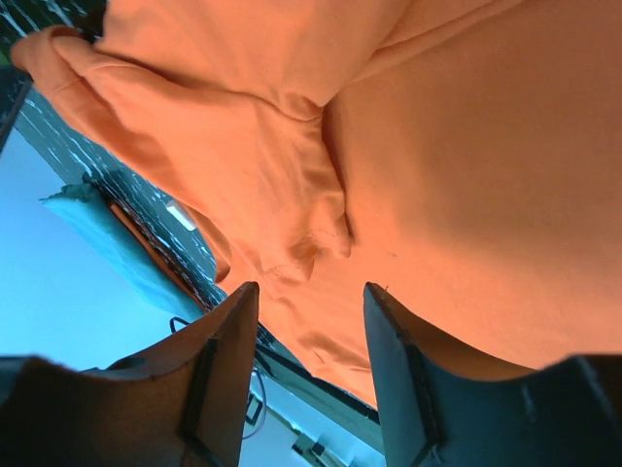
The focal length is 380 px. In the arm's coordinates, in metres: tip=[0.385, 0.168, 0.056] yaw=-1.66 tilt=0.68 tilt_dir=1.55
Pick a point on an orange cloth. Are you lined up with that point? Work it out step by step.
Orange cloth: at (424, 148)
Where the gripper would land, going straight down: (372, 219)
Gap right in the picture ≈ 0.015 m
Gap up in the picture ≈ 0.048 m
Picture right, in the arm's axes = (cos(yaw), sin(yaw)) = (cos(-1.66), sin(-1.66)) = (-0.089, -0.996)
Picture up, in the arm's axes = (-sin(yaw), cos(yaw)) = (0.996, -0.089)
Move = gap right × picture right + gap up × picture up = 0.015 × (-0.089, -0.996) + 0.048 × (0.996, -0.089) = (0.046, -0.019) m
Target = tip + move = (0.385, 0.168) + (0.046, -0.019) = (0.431, 0.149) m
Distance to move = √(0.046² + (-0.019)²) = 0.050 m
Lined up (within 0.02 m)? 0.050 ≥ 0.02, so no
